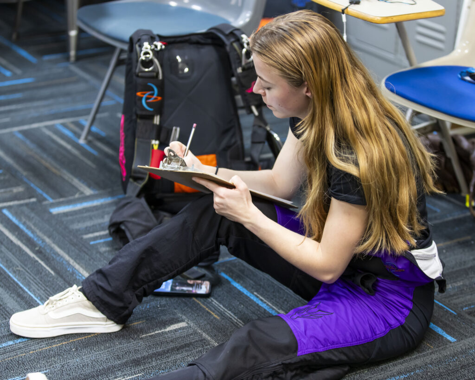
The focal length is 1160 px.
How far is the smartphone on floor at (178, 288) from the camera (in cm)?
305.8
